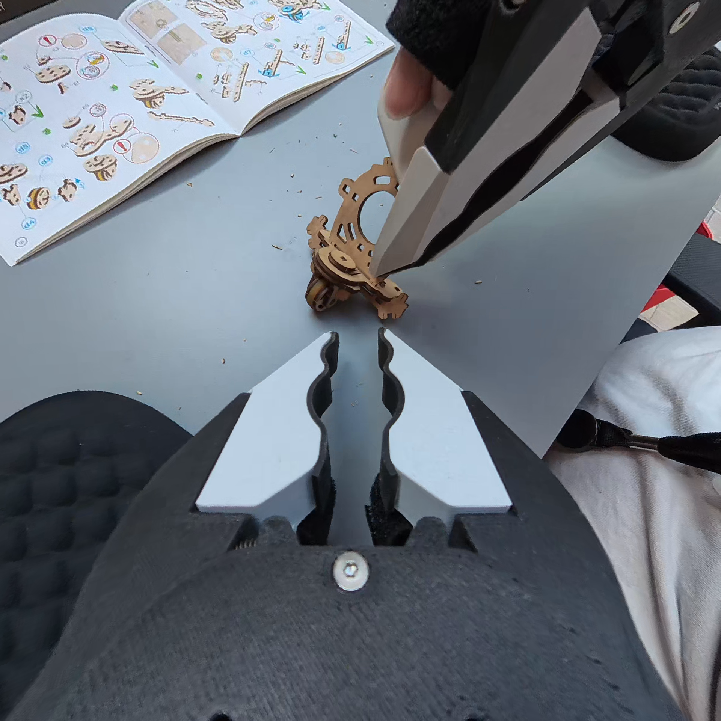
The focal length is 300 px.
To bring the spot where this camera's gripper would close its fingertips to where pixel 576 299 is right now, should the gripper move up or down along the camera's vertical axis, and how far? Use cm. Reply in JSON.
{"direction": "up", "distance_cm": 2.4}

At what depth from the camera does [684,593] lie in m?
0.158

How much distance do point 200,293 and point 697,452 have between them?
11.27 inches

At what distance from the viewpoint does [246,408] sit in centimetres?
9.0

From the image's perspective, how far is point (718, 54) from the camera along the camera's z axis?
9.17 inches

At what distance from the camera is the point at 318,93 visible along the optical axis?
8.69 inches

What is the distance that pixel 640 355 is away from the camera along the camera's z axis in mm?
230

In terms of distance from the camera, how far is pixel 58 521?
11.8cm

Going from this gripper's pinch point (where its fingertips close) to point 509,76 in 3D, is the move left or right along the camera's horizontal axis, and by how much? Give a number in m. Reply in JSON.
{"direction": "right", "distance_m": 0.036}

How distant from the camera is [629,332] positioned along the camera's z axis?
12.72 inches

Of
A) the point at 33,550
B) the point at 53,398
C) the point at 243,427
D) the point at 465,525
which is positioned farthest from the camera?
the point at 53,398

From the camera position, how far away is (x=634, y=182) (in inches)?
8.71

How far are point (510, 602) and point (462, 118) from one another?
0.361ft

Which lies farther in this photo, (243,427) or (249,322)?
(249,322)

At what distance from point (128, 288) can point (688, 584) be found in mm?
338

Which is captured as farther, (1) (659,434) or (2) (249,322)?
(1) (659,434)

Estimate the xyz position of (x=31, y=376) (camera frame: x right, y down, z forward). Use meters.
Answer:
(-0.163, 0.008, 0.150)

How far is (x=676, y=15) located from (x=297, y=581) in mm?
152

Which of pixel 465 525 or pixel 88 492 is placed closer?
pixel 465 525

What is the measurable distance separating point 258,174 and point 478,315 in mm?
167

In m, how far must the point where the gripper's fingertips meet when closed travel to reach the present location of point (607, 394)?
0.202

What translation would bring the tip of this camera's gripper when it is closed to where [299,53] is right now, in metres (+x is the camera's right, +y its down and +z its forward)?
(-0.045, -0.214, 0.072)

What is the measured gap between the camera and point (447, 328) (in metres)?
0.177

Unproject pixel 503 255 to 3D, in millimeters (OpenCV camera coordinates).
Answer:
(92, -67, 195)

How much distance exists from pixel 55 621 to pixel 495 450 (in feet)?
0.538

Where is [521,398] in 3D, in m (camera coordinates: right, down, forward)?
(0.090, 0.021, 0.169)

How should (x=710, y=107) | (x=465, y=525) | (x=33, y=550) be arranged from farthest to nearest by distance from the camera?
(x=710, y=107)
(x=33, y=550)
(x=465, y=525)
